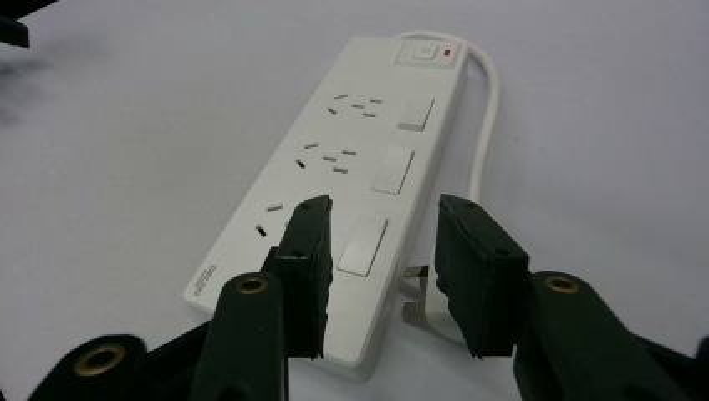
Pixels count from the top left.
- Determine the additional camera distance of point (213, 166) over point (139, 258). (Unit: m) Number only.
= 0.038
- What depth would a depth sensor at the camera report for point (199, 293) in m? Number only.
= 0.158
- In this image, which is closer: the long white plastic power strip located at (335, 179) or point (557, 57)?
= long white plastic power strip located at (335, 179)
- Would point (159, 161) be more than 0.4 meters from the camera in this shot?
= No.
- Say whether point (106, 266) is located less than 0.1 meters from the camera that shot this.
= No.
- Say how far the long white plastic power strip located at (335, 179) is from point (557, 57). (Unit: m) Number only.
= 0.192
- At what distance from the camera does point (255, 253) appear in m? Number only.
= 0.166
- How far is point (139, 258) away from point (213, 166) in m? Number only.
= 0.073
